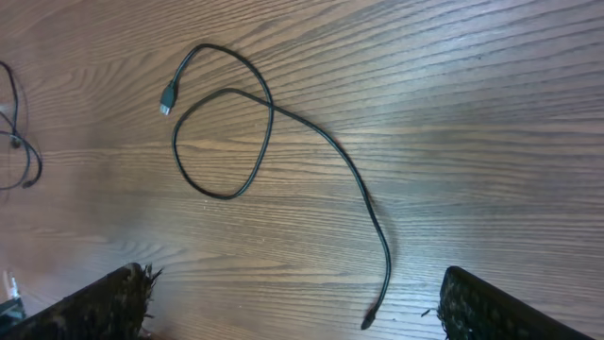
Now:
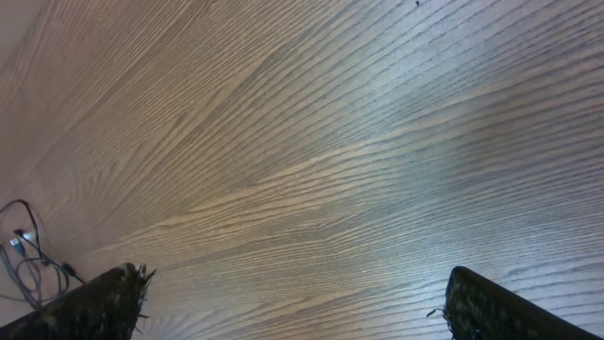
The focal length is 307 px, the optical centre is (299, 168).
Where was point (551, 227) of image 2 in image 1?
out of view
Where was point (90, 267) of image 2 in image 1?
[72, 165]
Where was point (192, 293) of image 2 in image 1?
[199, 230]
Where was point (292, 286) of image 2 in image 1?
[331, 257]
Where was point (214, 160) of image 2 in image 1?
[292, 89]
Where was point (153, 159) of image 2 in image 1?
[207, 63]
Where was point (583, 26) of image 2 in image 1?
out of view
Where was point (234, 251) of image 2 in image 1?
[273, 200]
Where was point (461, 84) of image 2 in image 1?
out of view
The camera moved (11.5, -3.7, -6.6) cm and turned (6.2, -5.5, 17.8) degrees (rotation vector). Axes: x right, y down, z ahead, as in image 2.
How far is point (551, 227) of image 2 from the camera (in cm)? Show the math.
Same point in image 1: out of view, so can't triangulate
Depth by eye ≈ 25.7 cm
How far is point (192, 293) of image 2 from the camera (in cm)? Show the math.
Same point in image 1: (199, 230)
Lens distortion: small
Without the rotation = (199, 230) rotated by (-6.2, 5.5, -17.8) degrees = (256, 287)
Disparity in x = 256 - 192 = 64 px
Pixels from centre = 256 - 299 = -43 px
Depth = (focal length * move right - pixels from centre * move ahead) / disparity = (307 * 11.5 - (-43) * (-6.6)) / 64 = (3530.5 - 283.8) / 64 = 3246.7 / 64 = 50.7 cm
